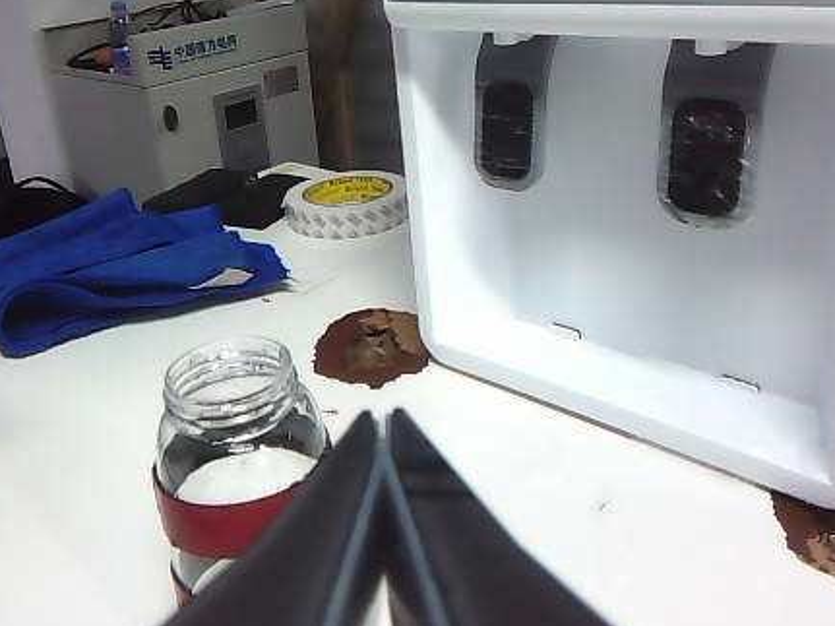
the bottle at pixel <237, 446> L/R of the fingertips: left
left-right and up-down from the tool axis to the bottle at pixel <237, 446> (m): left by 0.035, down by 0.132
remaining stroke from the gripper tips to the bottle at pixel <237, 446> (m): 0.137
